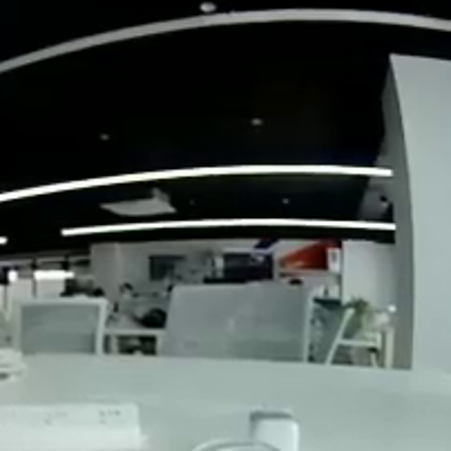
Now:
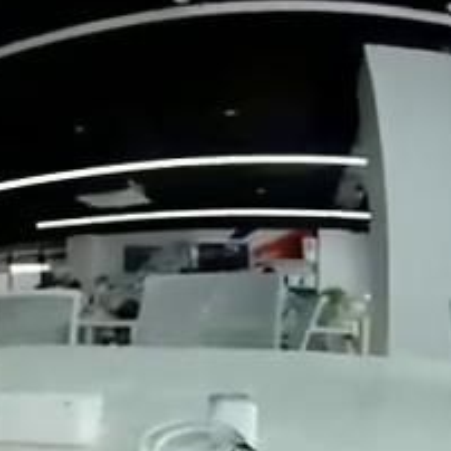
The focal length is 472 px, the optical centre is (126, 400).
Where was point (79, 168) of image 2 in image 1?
[104, 176]
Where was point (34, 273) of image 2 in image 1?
[58, 280]
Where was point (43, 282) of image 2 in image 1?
[67, 289]
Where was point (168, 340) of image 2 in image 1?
[196, 351]
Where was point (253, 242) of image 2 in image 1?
[277, 252]
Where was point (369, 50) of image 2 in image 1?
[394, 60]
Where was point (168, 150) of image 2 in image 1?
[193, 159]
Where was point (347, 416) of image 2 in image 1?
[382, 434]
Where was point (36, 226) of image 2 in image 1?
[61, 233]
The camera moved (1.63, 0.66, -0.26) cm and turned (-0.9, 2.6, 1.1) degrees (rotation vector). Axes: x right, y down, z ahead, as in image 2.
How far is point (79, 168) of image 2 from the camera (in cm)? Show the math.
Match in image 1: (104, 176)
Lens distortion: too large to triangulate
Estimated depth: about 451.5 cm
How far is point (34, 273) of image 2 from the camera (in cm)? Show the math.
Match in image 1: (58, 280)
Lens distortion: too large to triangulate
Estimated depth: about 507.2 cm
